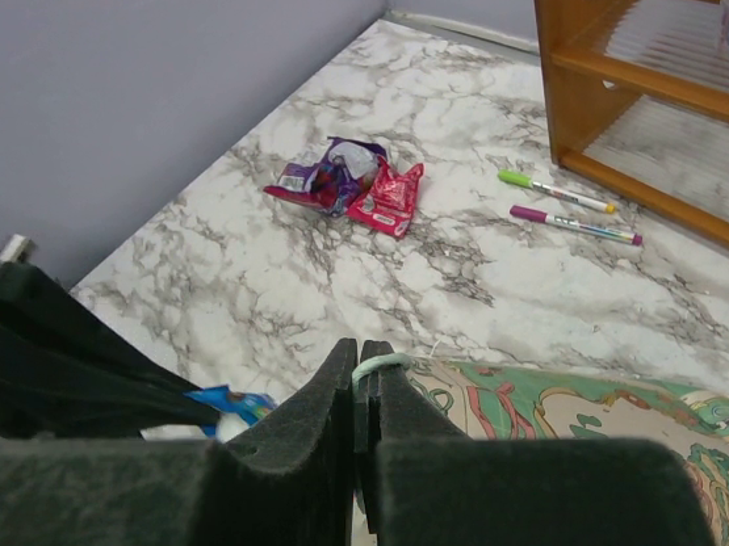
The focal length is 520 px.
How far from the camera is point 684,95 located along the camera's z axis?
1.298 feet

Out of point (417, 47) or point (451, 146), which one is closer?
point (451, 146)

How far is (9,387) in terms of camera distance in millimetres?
233

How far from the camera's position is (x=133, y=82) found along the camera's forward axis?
0.763 meters

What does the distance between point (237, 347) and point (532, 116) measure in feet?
1.554

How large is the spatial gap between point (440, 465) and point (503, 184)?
617 mm

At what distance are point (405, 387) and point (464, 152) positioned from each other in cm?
60.7

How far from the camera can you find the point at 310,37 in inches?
35.33

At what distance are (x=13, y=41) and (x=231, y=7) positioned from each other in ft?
0.965

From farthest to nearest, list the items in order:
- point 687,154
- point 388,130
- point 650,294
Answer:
point 388,130 → point 687,154 → point 650,294

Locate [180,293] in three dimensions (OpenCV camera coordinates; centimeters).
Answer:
(-25.3, 2.8, 72.1)

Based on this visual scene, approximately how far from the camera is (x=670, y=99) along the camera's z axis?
1.325 feet

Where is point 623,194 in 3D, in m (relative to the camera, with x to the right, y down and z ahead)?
(0.272, -0.082, 0.532)

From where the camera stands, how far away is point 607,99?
57.3 cm

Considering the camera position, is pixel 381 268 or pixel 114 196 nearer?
pixel 381 268

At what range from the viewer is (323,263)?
65.4 cm

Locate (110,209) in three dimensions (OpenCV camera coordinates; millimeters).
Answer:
(-403, -101, 838)

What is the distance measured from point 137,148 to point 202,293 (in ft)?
0.915

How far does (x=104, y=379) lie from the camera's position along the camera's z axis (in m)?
0.256

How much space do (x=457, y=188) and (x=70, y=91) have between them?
543mm

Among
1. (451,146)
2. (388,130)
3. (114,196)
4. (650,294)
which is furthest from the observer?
(114,196)

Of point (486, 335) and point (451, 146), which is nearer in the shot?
point (486, 335)

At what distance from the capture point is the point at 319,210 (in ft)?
2.244
